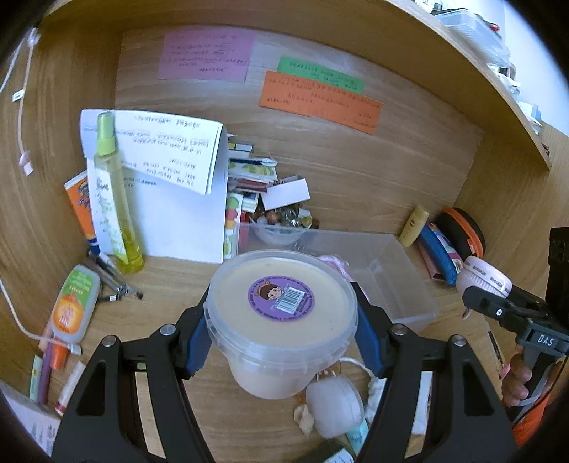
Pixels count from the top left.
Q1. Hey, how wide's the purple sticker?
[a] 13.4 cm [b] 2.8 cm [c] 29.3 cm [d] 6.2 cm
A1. b

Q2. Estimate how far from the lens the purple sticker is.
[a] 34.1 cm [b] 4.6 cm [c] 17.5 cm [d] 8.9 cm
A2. d

